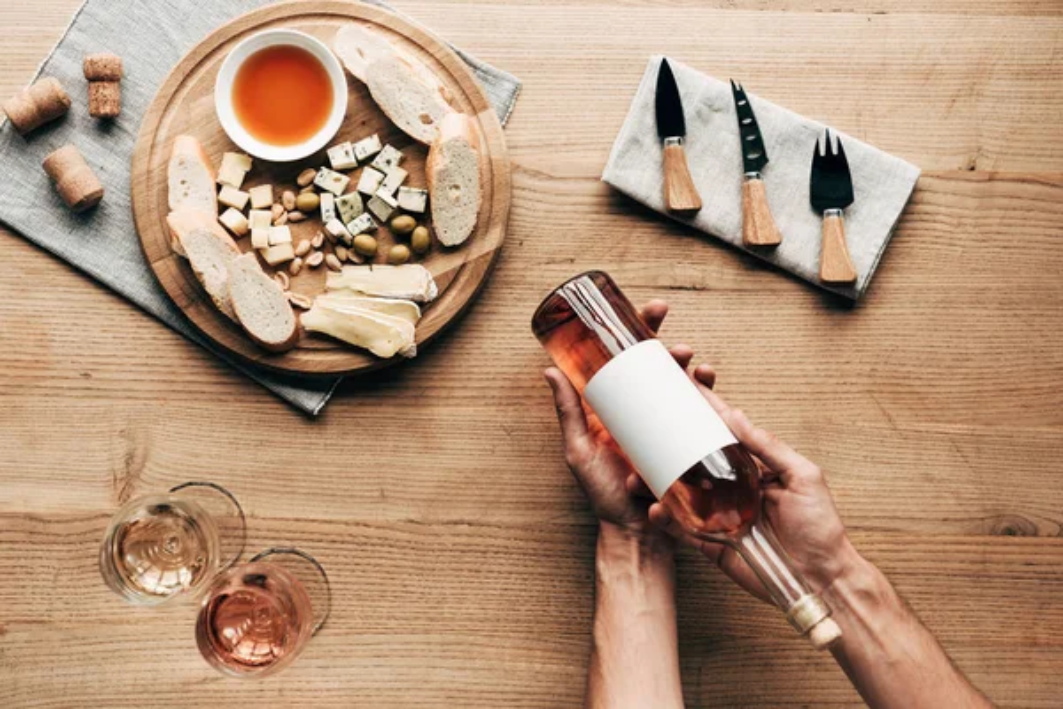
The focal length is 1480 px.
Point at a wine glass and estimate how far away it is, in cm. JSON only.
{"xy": [172, 543], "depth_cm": 117.3}
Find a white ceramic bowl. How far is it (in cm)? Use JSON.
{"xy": [231, 112], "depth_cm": 115.9}
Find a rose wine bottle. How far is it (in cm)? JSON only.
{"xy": [670, 435], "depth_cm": 100.3}
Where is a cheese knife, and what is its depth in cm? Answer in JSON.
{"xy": [752, 178], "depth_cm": 118.5}
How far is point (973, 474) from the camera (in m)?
1.222
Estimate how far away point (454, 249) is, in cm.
117.8
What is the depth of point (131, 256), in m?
1.188
